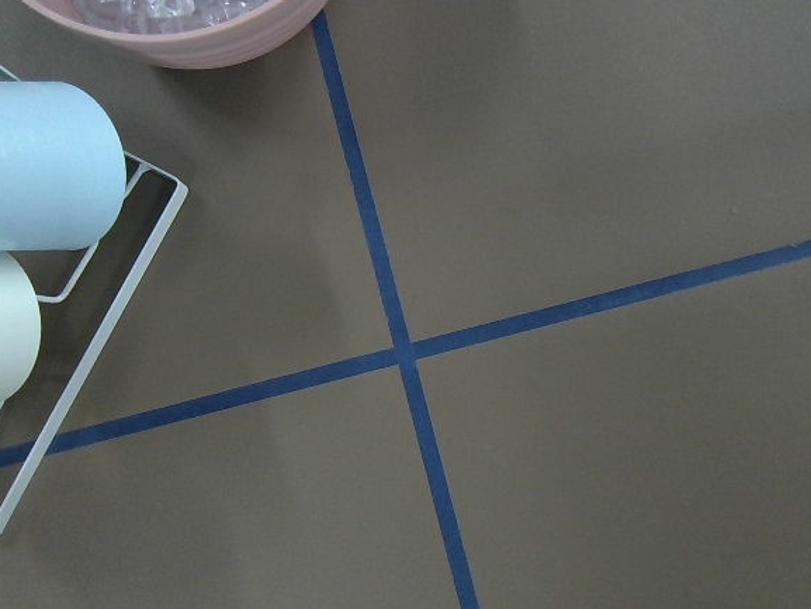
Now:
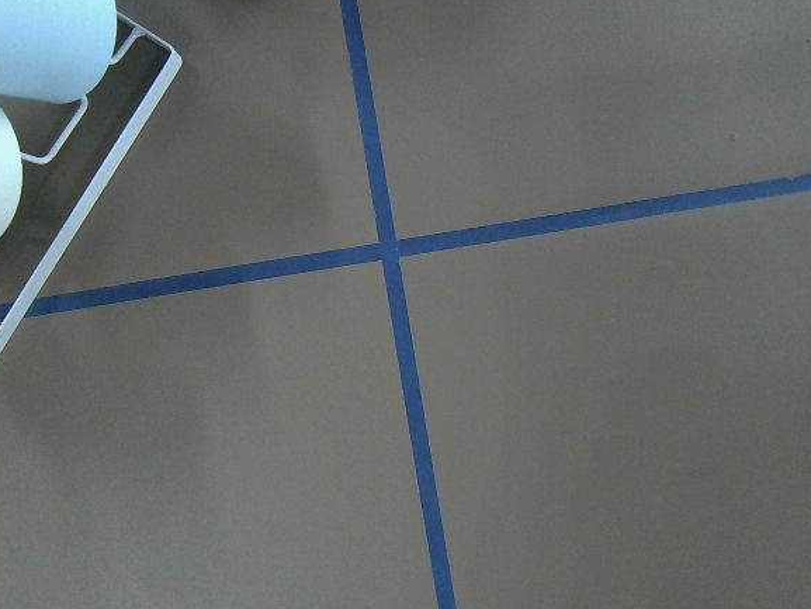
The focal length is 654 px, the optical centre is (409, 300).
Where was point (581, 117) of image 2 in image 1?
[579, 206]
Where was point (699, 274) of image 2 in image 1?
[716, 349]
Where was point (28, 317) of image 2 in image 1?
[50, 454]
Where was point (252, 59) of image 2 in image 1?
[255, 181]
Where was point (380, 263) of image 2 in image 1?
[397, 368]
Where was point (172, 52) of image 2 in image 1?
[178, 183]
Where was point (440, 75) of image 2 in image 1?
[438, 179]
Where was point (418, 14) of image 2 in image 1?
[411, 124]
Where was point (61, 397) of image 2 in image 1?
[85, 534]
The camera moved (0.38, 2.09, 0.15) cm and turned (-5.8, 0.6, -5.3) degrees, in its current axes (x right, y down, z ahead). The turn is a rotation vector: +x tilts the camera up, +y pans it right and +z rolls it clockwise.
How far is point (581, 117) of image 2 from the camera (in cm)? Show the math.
Same point in image 1: (579, 206)
Lens distortion: small
Corrected for the turn = (579, 206) rotated by (5.8, -0.6, 5.3) degrees = (586, 154)
Shift in y = 154 - 117 = 37 px
Pixels from centre = 154 - 300 = -146 px
Depth = (focal length * move down - pixels from centre * move ahead) / shift = (654 * 2.09 - (-146) * 0.15) / 37 = (1366.86 - (-21.9)) / 37 = 1388.76 / 37 = 37.5 cm
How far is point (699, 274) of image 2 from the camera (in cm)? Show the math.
Same point in image 1: (716, 349)
Lens distortion: small
Corrected for the turn = (716, 349) rotated by (5.8, -0.6, 5.3) degrees = (704, 310)
Shift in y = 310 - 274 = 36 px
Pixels from centre = 310 - 300 = 10 px
Depth = (focal length * move down - pixels from centre * move ahead) / shift = (654 * 2.09 - 10 * 0.15) / 36 = (1366.86 - 1.5) / 36 = 1365.36 / 36 = 37.9 cm
